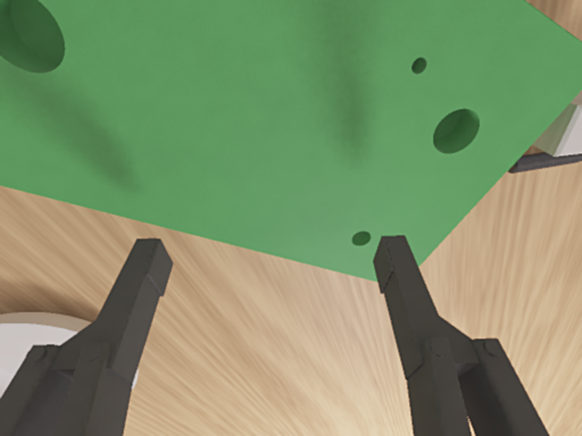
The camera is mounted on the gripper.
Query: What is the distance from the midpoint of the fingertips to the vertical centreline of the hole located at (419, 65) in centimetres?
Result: Roughly 8.2 centimeters
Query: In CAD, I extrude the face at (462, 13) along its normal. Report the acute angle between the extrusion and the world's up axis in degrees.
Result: Roughly 0°
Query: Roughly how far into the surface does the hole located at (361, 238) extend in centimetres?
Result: Roughly 0.5 centimeters
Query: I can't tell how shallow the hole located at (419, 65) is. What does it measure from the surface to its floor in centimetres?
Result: Roughly 0.7 centimeters
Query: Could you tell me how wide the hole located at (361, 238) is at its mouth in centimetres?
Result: Roughly 1.0 centimeters
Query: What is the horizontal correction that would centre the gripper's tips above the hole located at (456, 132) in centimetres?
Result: Roughly 8.5 centimeters
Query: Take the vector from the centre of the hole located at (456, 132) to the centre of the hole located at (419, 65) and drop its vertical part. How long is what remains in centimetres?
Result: Roughly 3.3 centimeters
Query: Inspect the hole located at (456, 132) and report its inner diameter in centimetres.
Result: Roughly 1.9 centimeters
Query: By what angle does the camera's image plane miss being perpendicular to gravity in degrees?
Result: Roughly 37°
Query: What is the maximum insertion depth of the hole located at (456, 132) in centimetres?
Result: Roughly 1.5 centimeters
